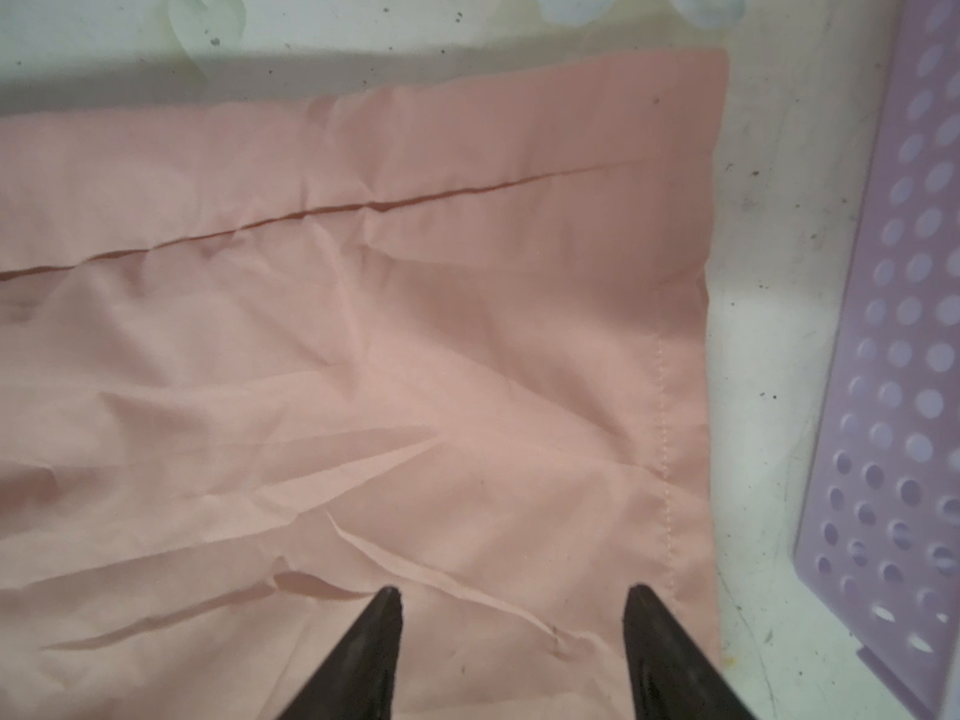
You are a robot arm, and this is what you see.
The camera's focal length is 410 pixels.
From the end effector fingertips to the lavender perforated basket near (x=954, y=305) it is 164 millimetres.
